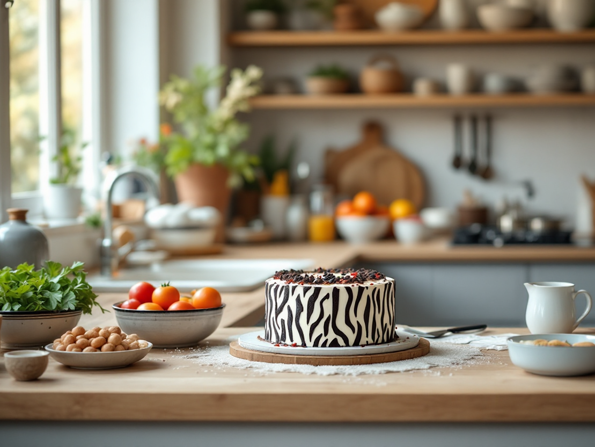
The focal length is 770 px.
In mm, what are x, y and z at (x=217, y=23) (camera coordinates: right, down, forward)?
(-381, -946, 3672)

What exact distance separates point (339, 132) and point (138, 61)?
45.7 inches

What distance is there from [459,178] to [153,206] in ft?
5.52

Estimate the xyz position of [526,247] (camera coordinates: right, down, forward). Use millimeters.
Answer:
(962, 100, 3246)

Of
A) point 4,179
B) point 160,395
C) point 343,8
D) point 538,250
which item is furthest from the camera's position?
point 343,8

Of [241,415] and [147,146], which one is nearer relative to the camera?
[241,415]

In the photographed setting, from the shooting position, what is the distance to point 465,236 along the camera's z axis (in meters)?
3.33

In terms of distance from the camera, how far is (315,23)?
4.04 m

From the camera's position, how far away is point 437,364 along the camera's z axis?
123 cm

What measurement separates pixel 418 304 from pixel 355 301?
1.98m

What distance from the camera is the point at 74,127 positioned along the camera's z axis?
3142 millimetres

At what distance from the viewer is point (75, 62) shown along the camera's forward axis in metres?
3.17

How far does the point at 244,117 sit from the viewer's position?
13.6 feet

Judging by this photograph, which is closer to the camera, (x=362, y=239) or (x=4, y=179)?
(x=4, y=179)

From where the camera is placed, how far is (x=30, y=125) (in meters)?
2.63

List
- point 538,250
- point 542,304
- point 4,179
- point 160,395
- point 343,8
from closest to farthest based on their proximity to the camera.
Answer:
point 160,395 < point 542,304 < point 4,179 < point 538,250 < point 343,8

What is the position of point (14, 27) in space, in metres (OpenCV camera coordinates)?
(-0.93, -0.64, 2.54)

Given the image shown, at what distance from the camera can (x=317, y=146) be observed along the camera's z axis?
4.13m

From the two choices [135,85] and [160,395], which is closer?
[160,395]

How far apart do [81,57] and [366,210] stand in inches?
57.0

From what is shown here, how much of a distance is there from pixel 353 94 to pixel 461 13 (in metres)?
0.68

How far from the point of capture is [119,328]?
51.5 inches

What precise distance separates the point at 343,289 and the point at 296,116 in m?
2.95
